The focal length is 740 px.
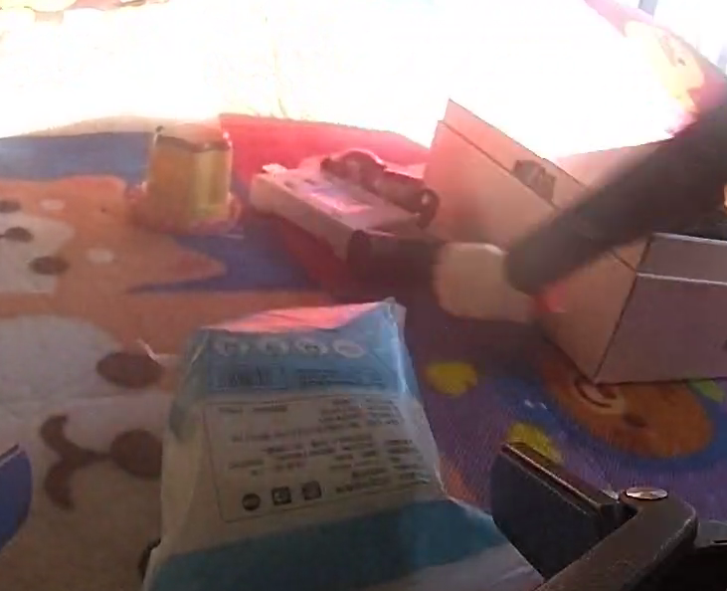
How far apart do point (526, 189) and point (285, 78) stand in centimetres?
21.6

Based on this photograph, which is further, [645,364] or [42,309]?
[645,364]

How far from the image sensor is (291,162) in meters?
0.47

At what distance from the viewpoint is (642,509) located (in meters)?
0.10

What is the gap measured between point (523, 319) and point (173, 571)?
8.95 inches

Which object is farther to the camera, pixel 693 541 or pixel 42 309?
pixel 42 309

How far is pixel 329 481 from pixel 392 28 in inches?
17.86

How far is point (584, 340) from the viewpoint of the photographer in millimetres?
309

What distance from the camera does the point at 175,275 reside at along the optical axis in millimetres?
310

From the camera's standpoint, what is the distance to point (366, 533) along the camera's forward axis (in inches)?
5.95

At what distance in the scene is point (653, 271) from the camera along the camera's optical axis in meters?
0.28

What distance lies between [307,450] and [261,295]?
15.5 cm

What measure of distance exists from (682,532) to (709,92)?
76.1cm

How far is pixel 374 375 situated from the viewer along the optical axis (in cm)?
18.9

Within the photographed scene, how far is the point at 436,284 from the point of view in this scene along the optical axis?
0.34m

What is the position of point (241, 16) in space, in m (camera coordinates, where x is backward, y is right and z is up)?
(-0.489, -0.082, 0.195)

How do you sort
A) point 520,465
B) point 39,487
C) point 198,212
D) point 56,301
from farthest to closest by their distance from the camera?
point 198,212, point 56,301, point 39,487, point 520,465

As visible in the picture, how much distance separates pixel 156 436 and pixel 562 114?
0.48 metres

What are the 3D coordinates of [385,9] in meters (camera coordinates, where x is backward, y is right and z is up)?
(-0.543, 0.021, 0.219)

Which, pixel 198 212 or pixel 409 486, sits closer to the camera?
pixel 409 486

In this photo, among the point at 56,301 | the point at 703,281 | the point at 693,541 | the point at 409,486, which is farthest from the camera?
the point at 703,281

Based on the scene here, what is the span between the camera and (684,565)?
87 mm

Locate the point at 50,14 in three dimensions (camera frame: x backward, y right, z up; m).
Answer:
(-0.447, -0.208, 0.192)
